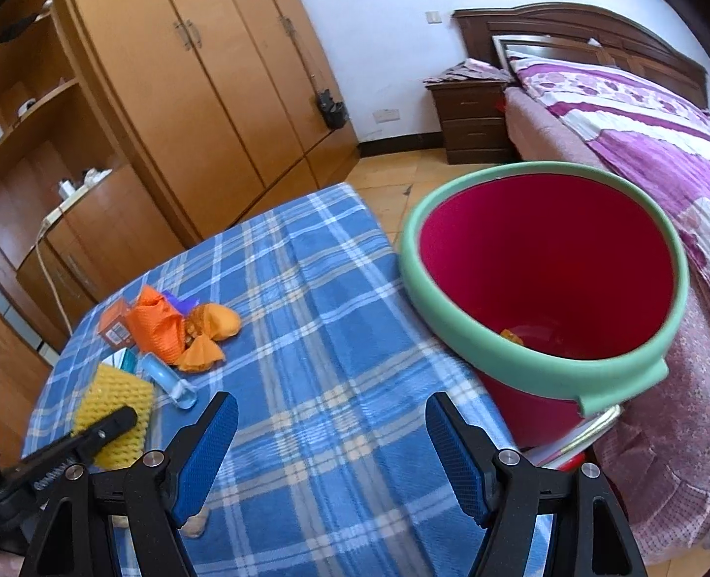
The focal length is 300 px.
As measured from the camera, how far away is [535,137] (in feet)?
2.844

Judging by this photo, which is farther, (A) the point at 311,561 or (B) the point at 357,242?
(B) the point at 357,242

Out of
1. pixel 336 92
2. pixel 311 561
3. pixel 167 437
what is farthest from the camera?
pixel 336 92

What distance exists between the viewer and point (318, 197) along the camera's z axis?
0.421 m

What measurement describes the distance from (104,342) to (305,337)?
341 mm

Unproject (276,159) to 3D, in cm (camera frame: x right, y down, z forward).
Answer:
(-33.9, -58.1, 124.3)

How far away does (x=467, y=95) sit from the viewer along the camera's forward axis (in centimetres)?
135.8

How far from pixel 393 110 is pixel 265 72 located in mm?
1033

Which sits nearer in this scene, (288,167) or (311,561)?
(311,561)

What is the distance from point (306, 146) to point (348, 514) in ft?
5.273

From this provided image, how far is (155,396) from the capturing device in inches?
8.64

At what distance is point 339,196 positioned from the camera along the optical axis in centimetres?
40.1

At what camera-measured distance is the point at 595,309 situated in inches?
11.47

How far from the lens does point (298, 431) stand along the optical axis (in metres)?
0.168

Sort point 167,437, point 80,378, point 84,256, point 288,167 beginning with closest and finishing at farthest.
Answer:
point 167,437 → point 80,378 → point 84,256 → point 288,167

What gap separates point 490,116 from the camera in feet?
4.588

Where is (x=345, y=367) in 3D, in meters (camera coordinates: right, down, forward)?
(-0.006, 0.051, 0.194)

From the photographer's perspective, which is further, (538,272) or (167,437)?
(538,272)

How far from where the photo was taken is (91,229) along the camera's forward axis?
2.010ft

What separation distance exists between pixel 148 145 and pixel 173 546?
0.978m

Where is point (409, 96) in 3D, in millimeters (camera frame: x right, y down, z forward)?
(388, -1314, 1761)

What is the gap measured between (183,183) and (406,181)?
123.5 cm

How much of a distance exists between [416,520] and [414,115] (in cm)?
221.9
